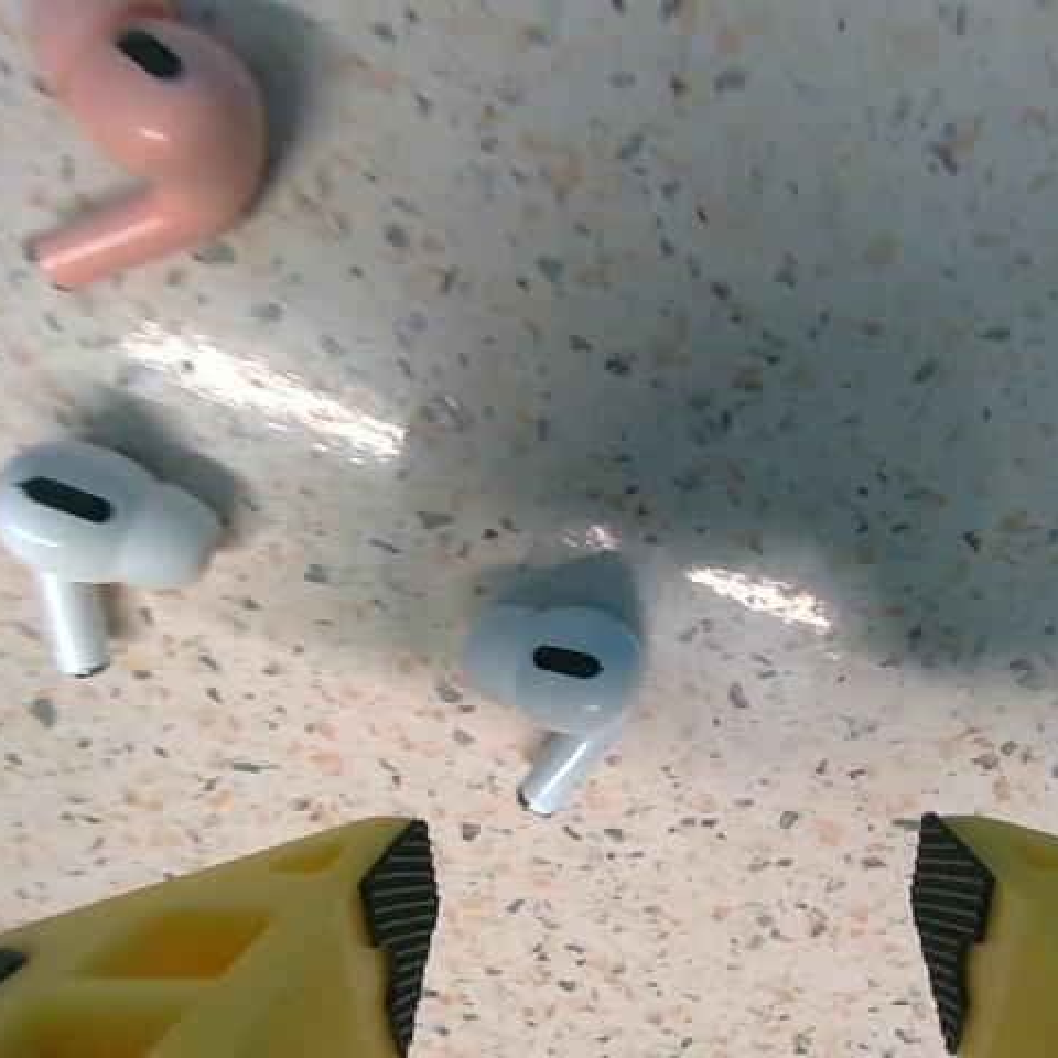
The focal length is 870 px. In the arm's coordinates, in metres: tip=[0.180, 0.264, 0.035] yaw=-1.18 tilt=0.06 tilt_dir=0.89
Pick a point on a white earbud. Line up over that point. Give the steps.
White earbud: pixel (552, 668)
Where the gripper would land: (676, 719)
Gap right in the picture ≈ -0.015 m
Gap up in the picture ≈ 0.015 m
Picture right, in the arm's axes = (cos(yaw), sin(yaw)) = (cos(-1.18), sin(-1.18)) = (0.381, -0.925)
Picture up, in the arm's axes = (-sin(yaw), cos(yaw)) = (0.925, 0.381)
Move = gap right · picture right + gap up · picture up = -0.015 · (0.381, -0.925) + 0.015 · (0.925, 0.381) = (0.008, 0.020) m
Target = tip + move = (0.180, 0.264) + (0.008, 0.020) = (0.188, 0.284) m
Length of the move = √(0.008² + 0.020²) = 0.022 m
Lined up to begin with (within 0.02 m)? 0.022 ≥ 0.02, so no
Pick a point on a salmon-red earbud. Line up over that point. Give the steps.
Salmon-red earbud: pixel (150, 122)
Where the gripper would land: (676, 719)
Gap right in the picture ≈ -0.045 m
Gap up in the picture ≈ 0.074 m
Picture right, in the arm's axes = (cos(yaw), sin(yaw)) = (cos(-1.18), sin(-1.18)) = (0.381, -0.925)
Picture up, in the arm's axes = (-sin(yaw), cos(yaw)) = (0.925, 0.381)
Move = gap right · picture right + gap up · picture up = -0.045 · (0.381, -0.925) + 0.074 · (0.925, 0.381) = (0.051, 0.070) m
Target = tip + move = (0.180, 0.264) + (0.051, 0.070) = (0.231, 0.334) m
Length of the move = √(0.051² + 0.070²) = 0.087 m
Lined up to begin with (within 0.02 m)? 0.087 ≥ 0.02, so no
